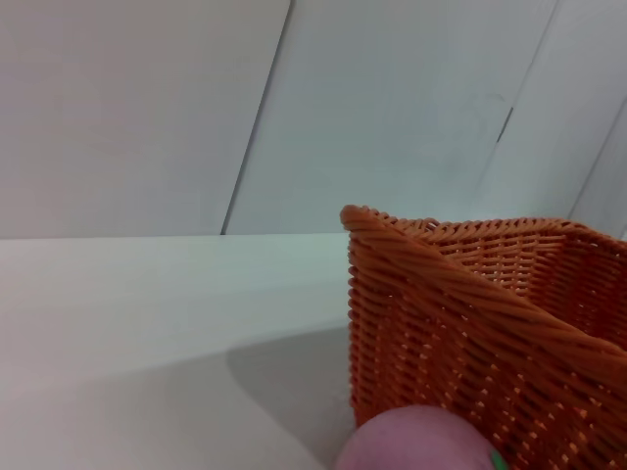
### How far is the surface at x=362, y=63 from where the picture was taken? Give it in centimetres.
The picture puts the surface at x=362, y=63 at a depth of 52.7 centimeters.

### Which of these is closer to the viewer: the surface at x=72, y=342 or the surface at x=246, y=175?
From the camera's viewpoint, the closer of the surface at x=72, y=342 and the surface at x=246, y=175 is the surface at x=72, y=342.

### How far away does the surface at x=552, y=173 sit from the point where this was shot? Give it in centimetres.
In this image, the depth of the surface at x=552, y=173 is roughly 86.0 centimeters.

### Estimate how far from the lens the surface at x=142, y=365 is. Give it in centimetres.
The picture puts the surface at x=142, y=365 at a depth of 33.5 centimeters.

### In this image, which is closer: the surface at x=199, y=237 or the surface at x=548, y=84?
From the camera's viewpoint, the closer of the surface at x=199, y=237 and the surface at x=548, y=84 is the surface at x=199, y=237.

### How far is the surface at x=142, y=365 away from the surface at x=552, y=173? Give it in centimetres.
The 3D distance between the surface at x=142, y=365 and the surface at x=552, y=173 comes to 70.5 centimeters.

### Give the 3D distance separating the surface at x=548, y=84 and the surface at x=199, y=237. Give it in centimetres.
The straight-line distance between the surface at x=548, y=84 and the surface at x=199, y=237 is 48.1 centimeters.

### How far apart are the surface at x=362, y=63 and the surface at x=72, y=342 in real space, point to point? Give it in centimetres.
From the surface at x=362, y=63 to the surface at x=72, y=342 it is 33.8 centimeters.

